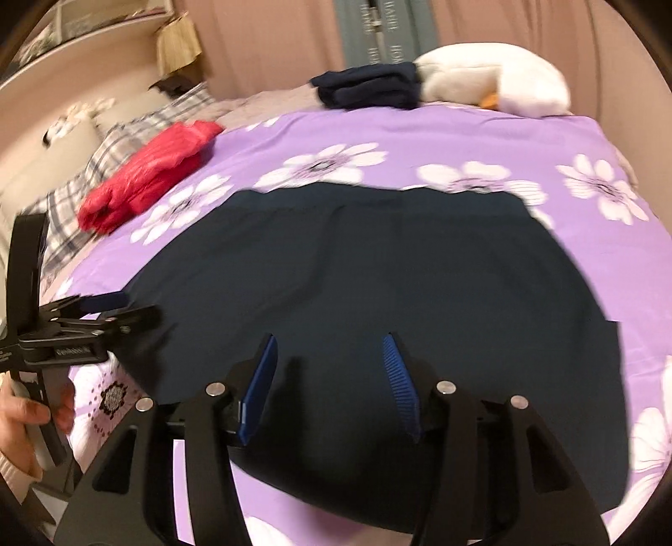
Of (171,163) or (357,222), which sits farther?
(171,163)

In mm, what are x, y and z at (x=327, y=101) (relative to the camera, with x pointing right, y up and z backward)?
(-17, 520, -663)

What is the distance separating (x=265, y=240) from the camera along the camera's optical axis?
0.965ft

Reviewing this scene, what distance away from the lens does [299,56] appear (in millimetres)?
1046

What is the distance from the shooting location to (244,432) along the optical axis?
2.37 inches

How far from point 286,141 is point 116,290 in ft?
1.82

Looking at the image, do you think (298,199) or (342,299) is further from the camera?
(298,199)

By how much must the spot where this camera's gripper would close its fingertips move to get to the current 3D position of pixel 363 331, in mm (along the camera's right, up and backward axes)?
(21, -7, -58)

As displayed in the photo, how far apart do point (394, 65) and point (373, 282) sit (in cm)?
62.6

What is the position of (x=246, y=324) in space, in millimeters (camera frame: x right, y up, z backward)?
(-73, -44, -210)

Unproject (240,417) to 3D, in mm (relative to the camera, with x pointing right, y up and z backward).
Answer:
(-27, -42, -64)

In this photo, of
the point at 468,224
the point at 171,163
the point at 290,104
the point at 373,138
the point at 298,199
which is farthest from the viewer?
the point at 290,104

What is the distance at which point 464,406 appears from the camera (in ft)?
0.21

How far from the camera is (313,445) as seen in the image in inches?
5.00

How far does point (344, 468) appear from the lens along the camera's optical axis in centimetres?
11.3

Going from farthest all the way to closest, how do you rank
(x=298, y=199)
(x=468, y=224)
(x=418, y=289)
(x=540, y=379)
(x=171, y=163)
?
1. (x=171, y=163)
2. (x=298, y=199)
3. (x=468, y=224)
4. (x=418, y=289)
5. (x=540, y=379)

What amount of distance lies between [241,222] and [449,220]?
0.26m

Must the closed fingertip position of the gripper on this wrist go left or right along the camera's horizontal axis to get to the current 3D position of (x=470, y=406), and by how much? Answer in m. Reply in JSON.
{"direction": "right", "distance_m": 0.042}

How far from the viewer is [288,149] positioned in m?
0.61

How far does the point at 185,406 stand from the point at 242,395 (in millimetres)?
20

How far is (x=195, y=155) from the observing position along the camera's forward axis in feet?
2.30

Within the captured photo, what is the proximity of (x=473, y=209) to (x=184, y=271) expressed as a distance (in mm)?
348

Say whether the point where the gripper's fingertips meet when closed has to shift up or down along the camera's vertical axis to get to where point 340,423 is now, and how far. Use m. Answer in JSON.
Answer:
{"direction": "down", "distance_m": 0.053}

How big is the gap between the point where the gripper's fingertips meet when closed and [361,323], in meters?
0.07

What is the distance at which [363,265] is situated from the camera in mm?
232

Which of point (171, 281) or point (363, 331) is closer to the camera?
point (363, 331)

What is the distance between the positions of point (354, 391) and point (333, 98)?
75.2 cm
